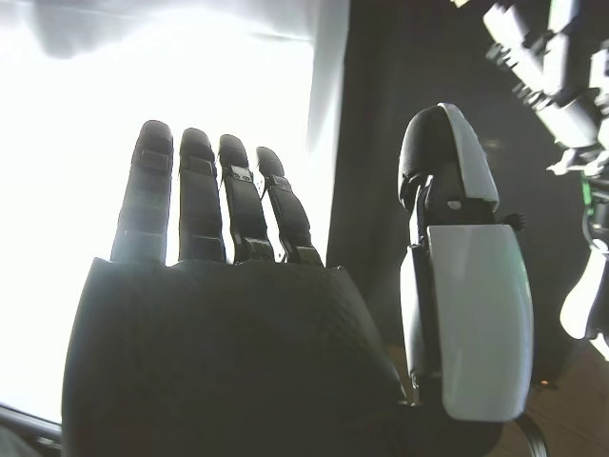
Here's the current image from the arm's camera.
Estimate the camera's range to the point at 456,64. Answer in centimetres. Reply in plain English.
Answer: From the lens, the point at 456,64 is about 73.1 centimetres away.
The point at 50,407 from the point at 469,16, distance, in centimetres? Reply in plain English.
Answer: The distance from the point at 50,407 to the point at 469,16 is 98.2 centimetres.
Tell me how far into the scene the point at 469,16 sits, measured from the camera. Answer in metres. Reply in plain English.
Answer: The point at 469,16 has a depth from the camera of 0.682 metres.
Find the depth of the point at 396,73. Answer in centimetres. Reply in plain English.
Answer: The z-distance from the camera to the point at 396,73 is 78.1 centimetres.
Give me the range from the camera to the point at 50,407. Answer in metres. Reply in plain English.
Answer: The distance from the camera to the point at 50,407 is 0.292 metres.
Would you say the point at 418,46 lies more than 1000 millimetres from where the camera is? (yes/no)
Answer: No
